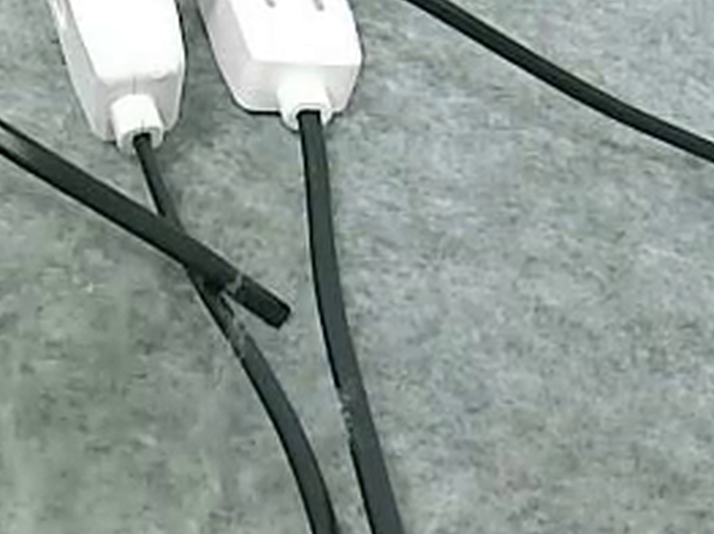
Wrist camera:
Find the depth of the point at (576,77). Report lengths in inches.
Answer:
Depth: 12.1 in.
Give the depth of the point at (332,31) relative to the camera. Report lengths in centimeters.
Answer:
The point at (332,31) sits about 27.2 cm away.
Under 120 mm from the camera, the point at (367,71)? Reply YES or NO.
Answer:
NO.
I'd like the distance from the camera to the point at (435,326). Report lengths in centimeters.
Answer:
The camera is 24.3 cm from the point at (435,326).
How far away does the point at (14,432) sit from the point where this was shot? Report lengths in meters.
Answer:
It's roughly 0.206 m from the lens.
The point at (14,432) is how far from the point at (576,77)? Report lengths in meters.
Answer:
Somewhere around 0.167 m.
